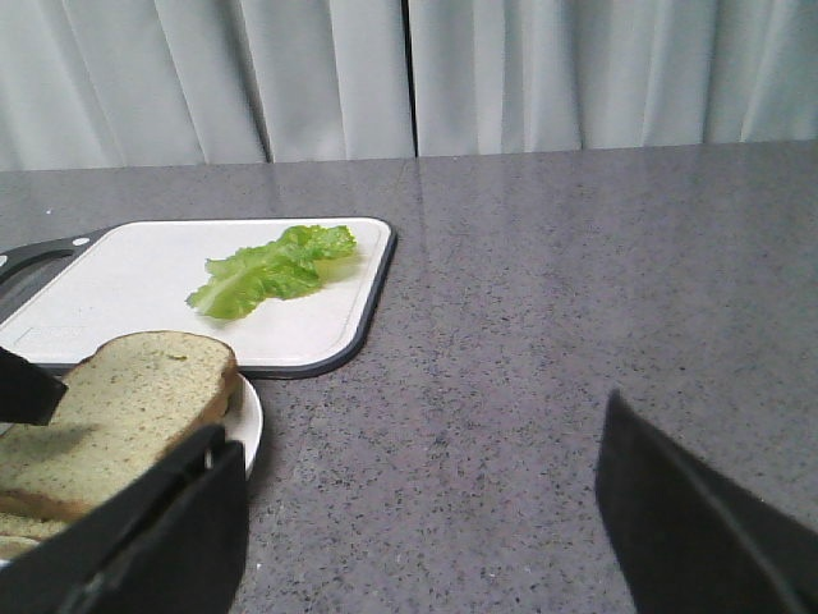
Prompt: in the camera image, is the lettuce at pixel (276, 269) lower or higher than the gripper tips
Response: higher

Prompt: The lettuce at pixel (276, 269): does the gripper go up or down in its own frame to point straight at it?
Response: down

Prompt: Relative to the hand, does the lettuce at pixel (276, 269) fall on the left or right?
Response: left

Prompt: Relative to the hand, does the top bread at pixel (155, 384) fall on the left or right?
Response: left

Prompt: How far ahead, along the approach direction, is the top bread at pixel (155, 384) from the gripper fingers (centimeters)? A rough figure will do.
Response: 24

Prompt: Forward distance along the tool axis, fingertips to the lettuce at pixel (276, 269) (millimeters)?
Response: 405

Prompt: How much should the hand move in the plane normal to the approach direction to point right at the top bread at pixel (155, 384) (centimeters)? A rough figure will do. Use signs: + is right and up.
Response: [-16, -12]

